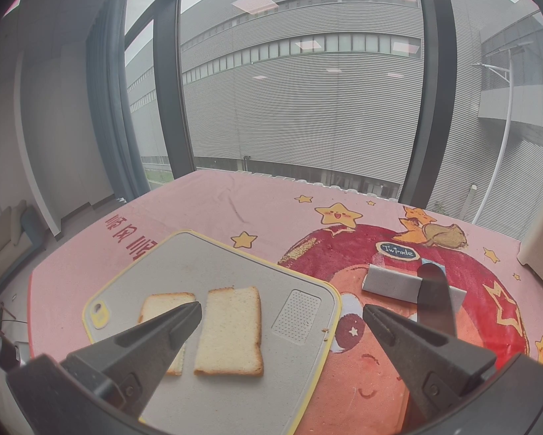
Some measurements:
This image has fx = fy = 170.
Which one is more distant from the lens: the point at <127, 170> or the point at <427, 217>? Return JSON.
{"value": "point at <127, 170>"}
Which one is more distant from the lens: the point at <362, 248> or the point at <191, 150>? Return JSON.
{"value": "point at <191, 150>"}
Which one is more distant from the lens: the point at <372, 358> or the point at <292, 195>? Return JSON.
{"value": "point at <292, 195>"}
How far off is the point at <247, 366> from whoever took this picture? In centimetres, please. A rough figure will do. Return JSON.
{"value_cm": 11}
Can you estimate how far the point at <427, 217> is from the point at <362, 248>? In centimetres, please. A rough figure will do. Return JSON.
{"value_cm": 20}
